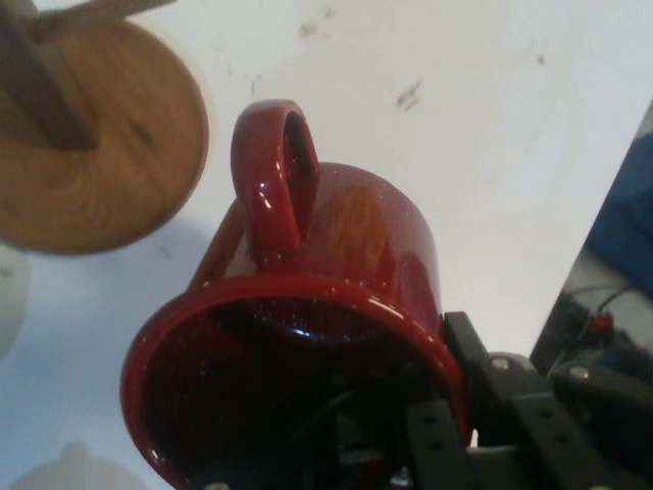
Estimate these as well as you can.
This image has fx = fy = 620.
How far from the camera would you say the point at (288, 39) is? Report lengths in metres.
It's about 0.413 metres away.

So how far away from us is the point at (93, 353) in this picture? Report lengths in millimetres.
Around 359 millimetres.

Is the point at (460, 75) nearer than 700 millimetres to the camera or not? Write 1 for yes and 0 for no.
1

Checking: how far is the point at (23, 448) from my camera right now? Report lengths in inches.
Looks like 13.6 inches.

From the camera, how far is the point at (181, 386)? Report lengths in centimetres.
I'd estimate 17.8 centimetres.

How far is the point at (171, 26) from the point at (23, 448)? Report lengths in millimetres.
About 268 millimetres, straight-line.

